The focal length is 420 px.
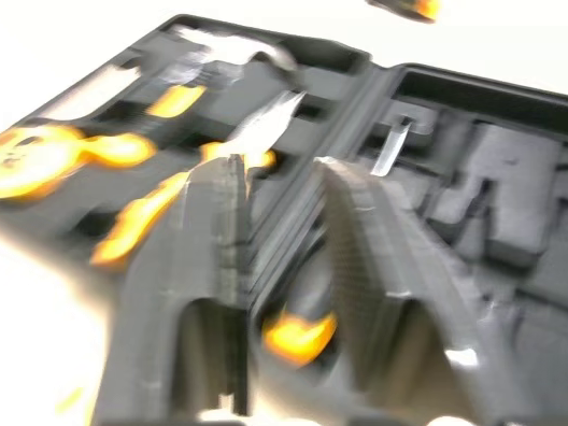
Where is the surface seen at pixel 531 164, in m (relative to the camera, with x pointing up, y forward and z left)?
(0.026, 0.231, -0.132)

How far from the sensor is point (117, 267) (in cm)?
19.2

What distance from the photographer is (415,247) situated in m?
0.067

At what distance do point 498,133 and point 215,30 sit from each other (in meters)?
0.224

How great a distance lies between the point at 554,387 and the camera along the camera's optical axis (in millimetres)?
165

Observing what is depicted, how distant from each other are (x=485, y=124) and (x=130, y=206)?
0.212m

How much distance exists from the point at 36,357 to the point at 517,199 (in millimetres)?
256

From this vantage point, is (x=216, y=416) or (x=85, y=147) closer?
(x=216, y=416)

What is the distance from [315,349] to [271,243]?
4.9 centimetres

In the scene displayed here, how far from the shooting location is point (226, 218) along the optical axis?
0.220 ft

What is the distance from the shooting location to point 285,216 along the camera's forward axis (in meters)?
0.198

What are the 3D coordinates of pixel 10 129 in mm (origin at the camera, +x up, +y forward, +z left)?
(52, 251, 171)

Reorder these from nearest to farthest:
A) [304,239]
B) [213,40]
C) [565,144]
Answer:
[304,239]
[565,144]
[213,40]

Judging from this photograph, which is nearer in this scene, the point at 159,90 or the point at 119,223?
the point at 119,223

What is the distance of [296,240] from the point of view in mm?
189

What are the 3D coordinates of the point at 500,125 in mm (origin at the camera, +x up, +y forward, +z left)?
(54, 264, -133)

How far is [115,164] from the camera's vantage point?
0.755ft

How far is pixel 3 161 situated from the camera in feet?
0.752

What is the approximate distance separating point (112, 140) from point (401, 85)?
7.35 inches

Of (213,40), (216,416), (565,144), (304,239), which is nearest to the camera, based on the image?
(216,416)

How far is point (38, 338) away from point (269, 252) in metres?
0.138

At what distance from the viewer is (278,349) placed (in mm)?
166

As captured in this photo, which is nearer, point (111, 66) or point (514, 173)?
point (514, 173)
